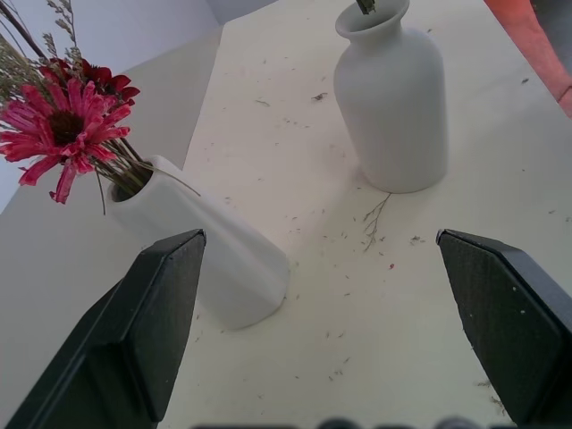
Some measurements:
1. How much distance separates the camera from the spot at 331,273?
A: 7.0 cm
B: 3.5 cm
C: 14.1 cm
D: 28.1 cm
D: 28.1 cm
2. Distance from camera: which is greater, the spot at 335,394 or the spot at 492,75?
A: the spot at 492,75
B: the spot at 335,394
A: the spot at 492,75
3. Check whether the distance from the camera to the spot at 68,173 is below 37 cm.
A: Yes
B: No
A: Yes
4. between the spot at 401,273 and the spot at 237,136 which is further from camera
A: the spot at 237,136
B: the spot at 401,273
A: the spot at 237,136
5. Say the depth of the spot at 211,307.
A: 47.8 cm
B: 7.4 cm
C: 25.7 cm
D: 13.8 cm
C: 25.7 cm
